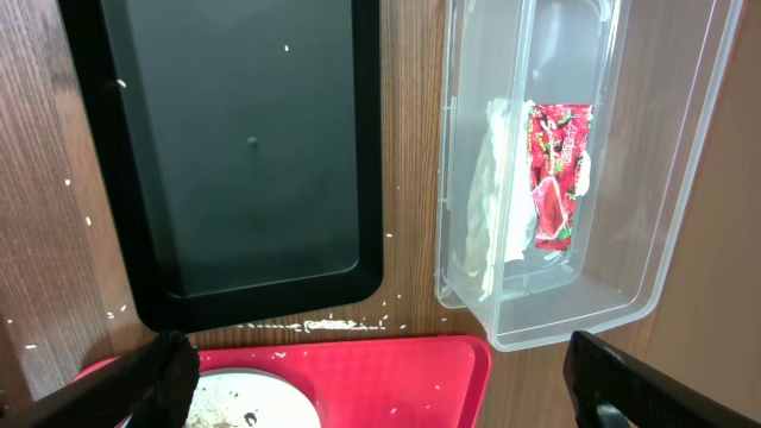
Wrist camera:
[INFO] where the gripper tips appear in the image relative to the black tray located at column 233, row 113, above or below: Below
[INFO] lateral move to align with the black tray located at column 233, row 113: 4.3 inches to the left
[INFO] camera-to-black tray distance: 11.3 inches
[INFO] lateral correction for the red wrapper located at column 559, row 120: Right
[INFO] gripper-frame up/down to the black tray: 0.6 inches up
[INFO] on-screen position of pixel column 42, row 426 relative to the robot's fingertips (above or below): Below
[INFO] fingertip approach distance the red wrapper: 10.5 inches
